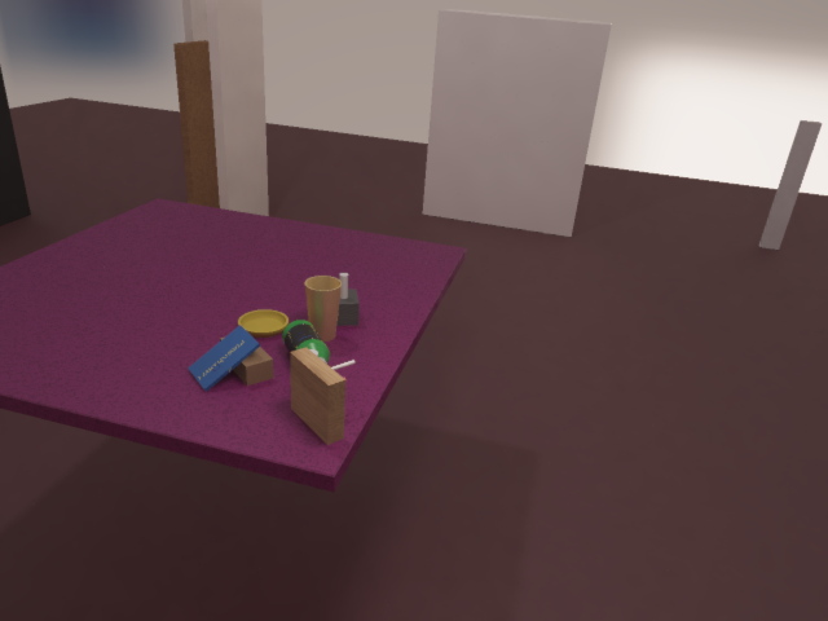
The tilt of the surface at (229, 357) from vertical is 59°.
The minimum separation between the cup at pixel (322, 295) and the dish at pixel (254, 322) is 4.3 centimetres.
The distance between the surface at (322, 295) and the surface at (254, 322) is 17.7 centimetres.
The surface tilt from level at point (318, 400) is 90°.
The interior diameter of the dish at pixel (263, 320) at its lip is 8.2 centimetres.
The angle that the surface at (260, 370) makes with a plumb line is 1°.
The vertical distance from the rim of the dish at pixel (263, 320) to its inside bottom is 1.2 centimetres.
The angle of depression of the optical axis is 27°.
